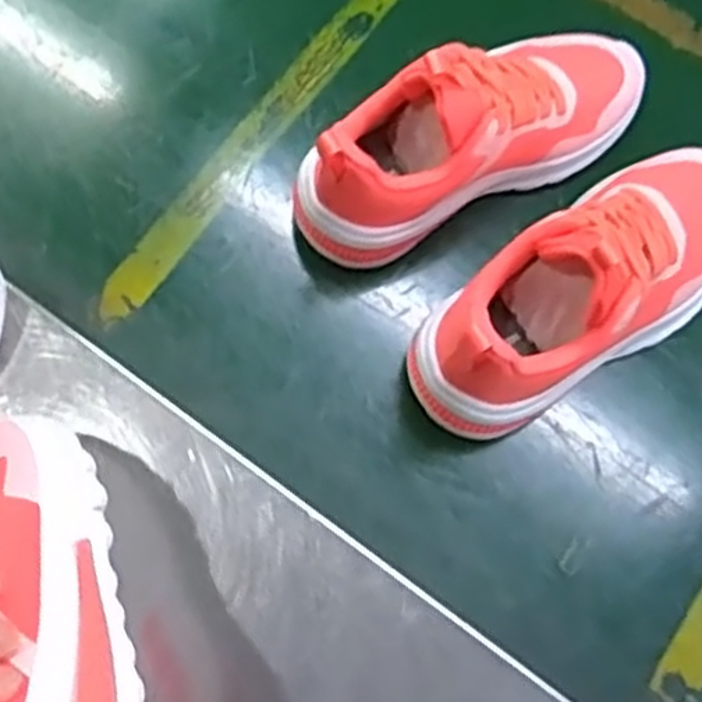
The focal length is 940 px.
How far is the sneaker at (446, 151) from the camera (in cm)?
50.8
